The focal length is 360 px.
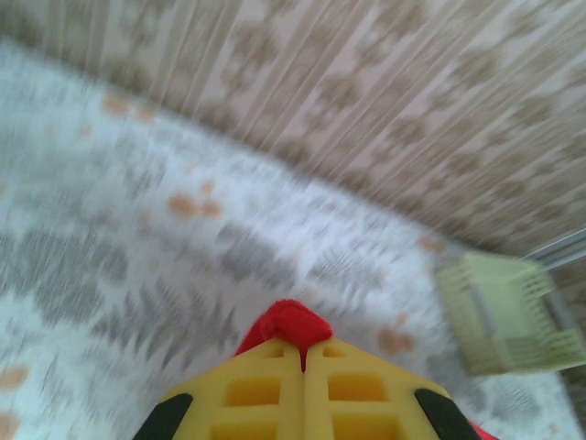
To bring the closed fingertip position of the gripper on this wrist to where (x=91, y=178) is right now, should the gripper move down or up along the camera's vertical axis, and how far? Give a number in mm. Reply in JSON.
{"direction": "up", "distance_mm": 86}

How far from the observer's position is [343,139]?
610 millimetres

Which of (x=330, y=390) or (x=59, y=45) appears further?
(x=59, y=45)

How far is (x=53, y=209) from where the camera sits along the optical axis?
39.1 cm

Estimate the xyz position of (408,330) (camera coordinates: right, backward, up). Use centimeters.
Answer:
(18.4, -58.2, -18.0)

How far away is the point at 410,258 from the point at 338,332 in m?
0.256

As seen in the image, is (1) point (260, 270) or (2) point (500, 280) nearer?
(1) point (260, 270)

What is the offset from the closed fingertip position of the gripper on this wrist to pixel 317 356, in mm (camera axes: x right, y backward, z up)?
(3, 16, 5)

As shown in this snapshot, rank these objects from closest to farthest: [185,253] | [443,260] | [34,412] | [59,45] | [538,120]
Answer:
[34,412]
[185,253]
[59,45]
[538,120]
[443,260]

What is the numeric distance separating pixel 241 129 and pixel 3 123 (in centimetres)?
31.2

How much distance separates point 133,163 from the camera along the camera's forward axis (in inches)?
18.65

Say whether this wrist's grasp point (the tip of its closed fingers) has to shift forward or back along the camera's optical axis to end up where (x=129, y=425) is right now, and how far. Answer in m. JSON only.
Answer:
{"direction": "forward", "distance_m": 0.234}

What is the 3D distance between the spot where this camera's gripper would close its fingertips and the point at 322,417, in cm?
3.7

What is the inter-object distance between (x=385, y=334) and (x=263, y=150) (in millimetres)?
366

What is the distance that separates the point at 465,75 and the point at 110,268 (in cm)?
53.6

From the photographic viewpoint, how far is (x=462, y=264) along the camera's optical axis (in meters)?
0.628

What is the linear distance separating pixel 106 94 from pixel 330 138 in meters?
0.349

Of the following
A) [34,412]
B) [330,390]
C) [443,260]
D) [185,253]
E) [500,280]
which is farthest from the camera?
[500,280]

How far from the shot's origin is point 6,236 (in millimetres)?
354

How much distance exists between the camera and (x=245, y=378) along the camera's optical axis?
71mm

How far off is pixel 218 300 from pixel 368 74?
0.375 meters

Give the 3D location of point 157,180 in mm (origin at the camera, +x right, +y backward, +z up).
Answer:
(-188, -480, 55)

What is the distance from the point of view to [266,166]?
0.608 m

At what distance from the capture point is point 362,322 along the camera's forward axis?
0.539 meters

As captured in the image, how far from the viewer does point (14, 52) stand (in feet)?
1.532

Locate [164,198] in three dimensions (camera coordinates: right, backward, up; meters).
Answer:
(-0.175, -0.471, 0.029)

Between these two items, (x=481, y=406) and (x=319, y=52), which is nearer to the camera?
(x=319, y=52)
